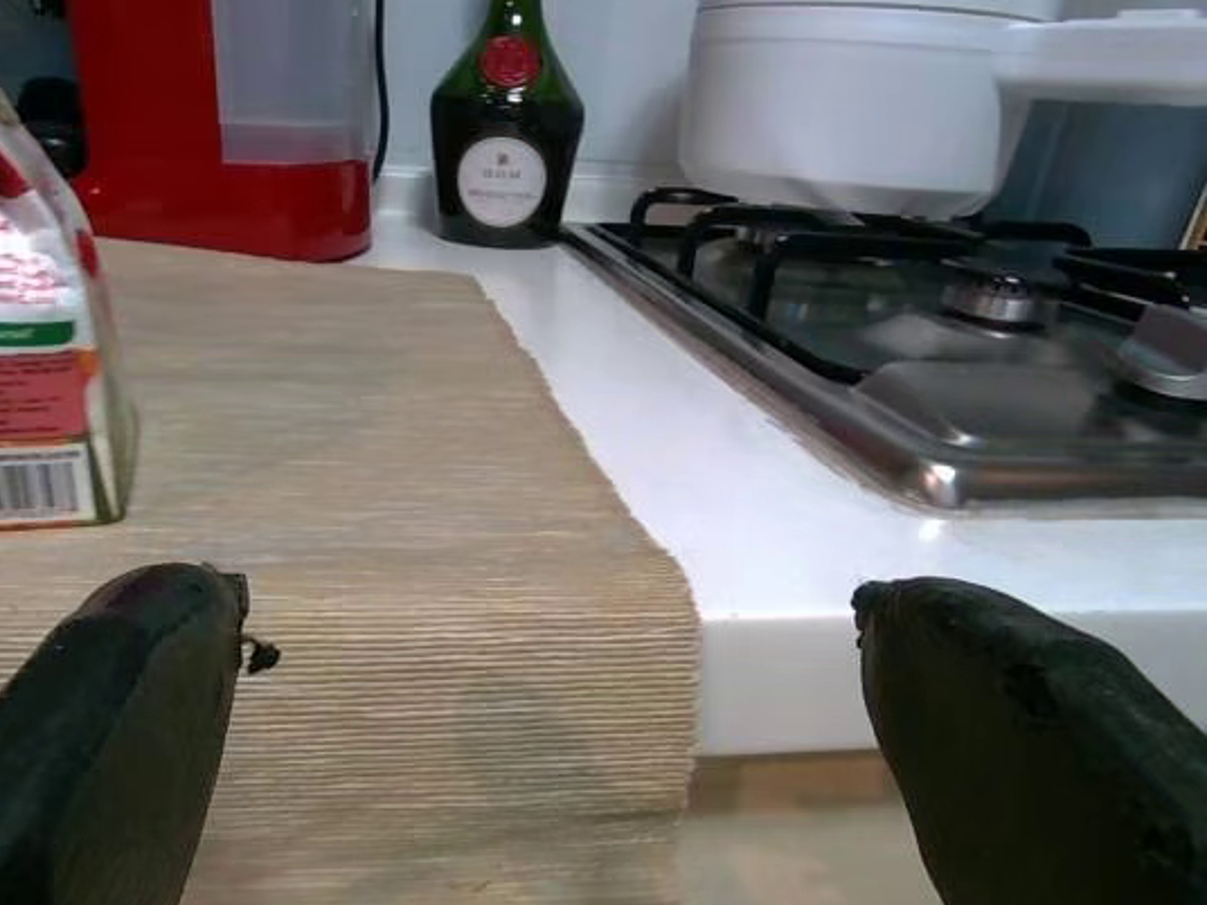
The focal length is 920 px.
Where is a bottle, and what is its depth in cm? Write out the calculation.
Location: (510, 115)
Edge pixels: (431, 113), (582, 113)
Apparent size = 582 - 431 = 151 px
Physical size ≈ 9.4 cm
Distance = focal length × physical size / apparent size = 920 × 9.4 / 151 = 57.3 cm
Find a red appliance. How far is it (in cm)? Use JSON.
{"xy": [224, 86], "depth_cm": 43.1}
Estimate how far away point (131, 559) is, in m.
0.178
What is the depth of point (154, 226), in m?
0.453
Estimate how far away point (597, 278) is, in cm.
50.8
